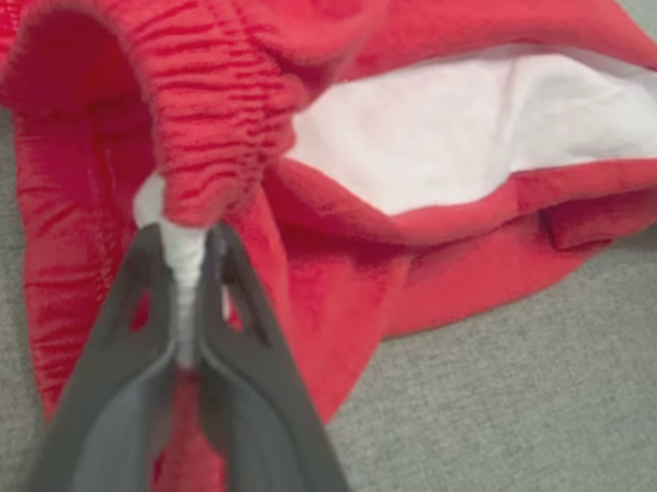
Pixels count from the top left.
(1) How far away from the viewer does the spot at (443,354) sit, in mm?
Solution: Close to 182 mm.
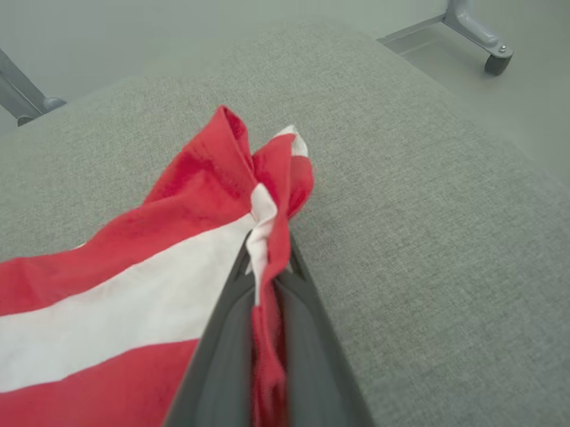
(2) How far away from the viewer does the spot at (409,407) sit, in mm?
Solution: Close to 129 mm.
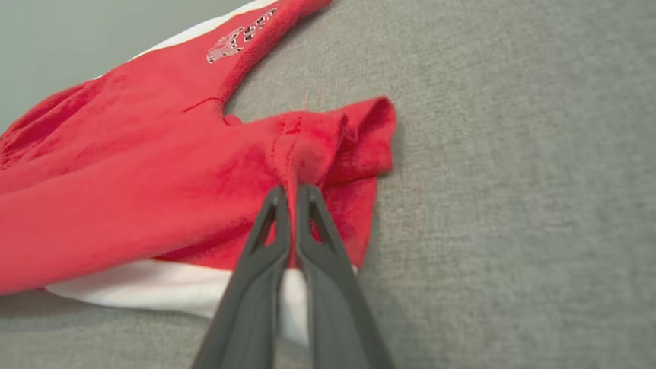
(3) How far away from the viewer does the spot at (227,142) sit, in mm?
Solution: Close to 134 mm.
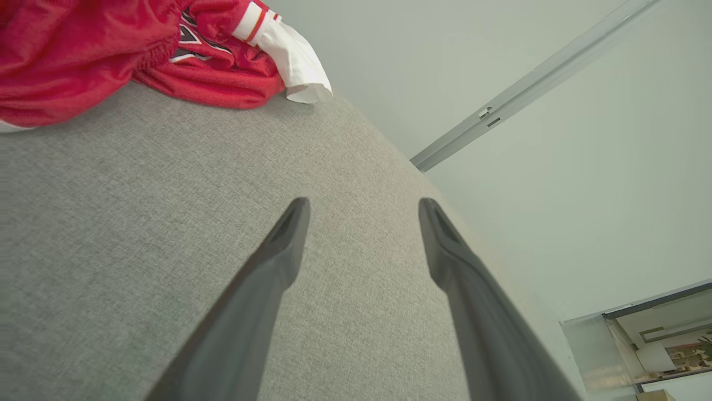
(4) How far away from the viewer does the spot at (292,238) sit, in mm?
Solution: Close to 88 mm.
